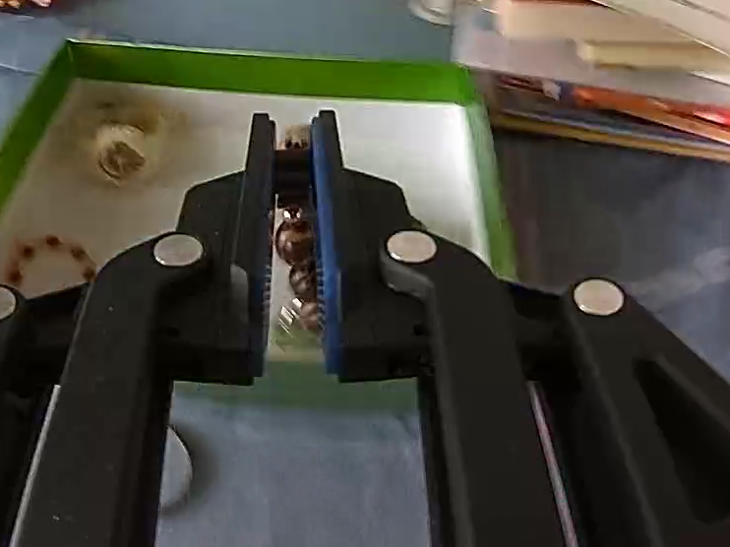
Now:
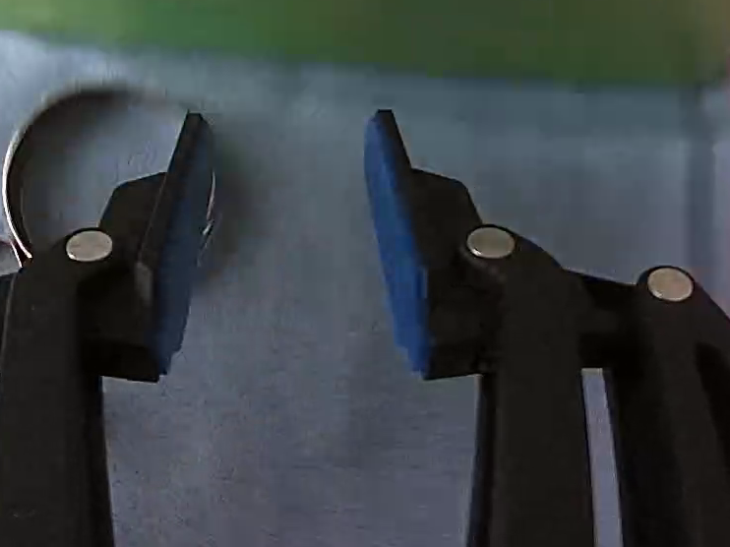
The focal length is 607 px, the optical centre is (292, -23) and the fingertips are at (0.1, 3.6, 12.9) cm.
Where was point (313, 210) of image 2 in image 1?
[248, 476]
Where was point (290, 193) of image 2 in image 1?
[232, 469]
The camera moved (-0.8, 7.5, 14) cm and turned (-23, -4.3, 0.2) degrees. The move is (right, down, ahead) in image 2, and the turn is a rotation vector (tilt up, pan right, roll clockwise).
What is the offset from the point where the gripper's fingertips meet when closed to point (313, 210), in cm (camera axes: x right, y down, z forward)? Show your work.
Match in image 1: (248, 476)
Lens distortion: too large to triangulate
Depth by eye: about 14.9 cm
Right of the camera: about 0.5 cm
Down from the camera: about 6.0 cm
From the fingertips = (right, down, depth) - fingertips = (0.5, 6.0, 14.9) - (0.1, 3.6, 12.9) = (0.4, 2.4, 2.0) cm
Between the fingers? no
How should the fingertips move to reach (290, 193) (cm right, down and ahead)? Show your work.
Match in image 1: (232, 469)
Lens distortion: too large to triangulate
Depth by eye: about 15.2 cm
Right of the camera: about -0.1 cm
Down from the camera: about 5.7 cm
From the fingertips = (right, down, depth) - fingertips = (-0.1, 5.7, 15.2) - (0.1, 3.6, 12.9) = (-0.2, 2.1, 2.3) cm
Between the fingers? no
